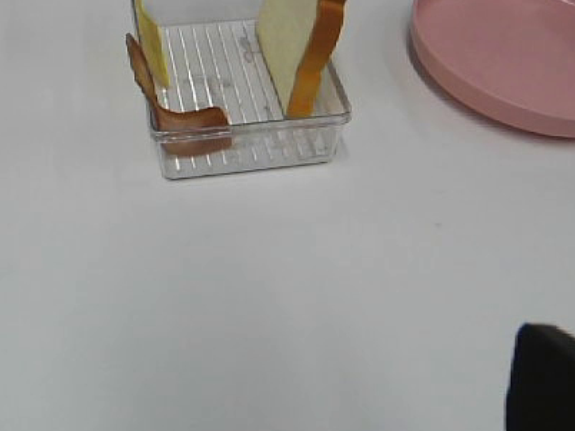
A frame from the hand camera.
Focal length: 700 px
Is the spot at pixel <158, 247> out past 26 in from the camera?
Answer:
no
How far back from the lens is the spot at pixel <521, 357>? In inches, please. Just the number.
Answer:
4.7
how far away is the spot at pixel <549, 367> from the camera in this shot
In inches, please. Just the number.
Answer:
4.3
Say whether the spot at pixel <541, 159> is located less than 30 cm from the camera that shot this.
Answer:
no
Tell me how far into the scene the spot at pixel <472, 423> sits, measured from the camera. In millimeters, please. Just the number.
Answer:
389
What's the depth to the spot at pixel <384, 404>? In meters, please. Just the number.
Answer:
0.390
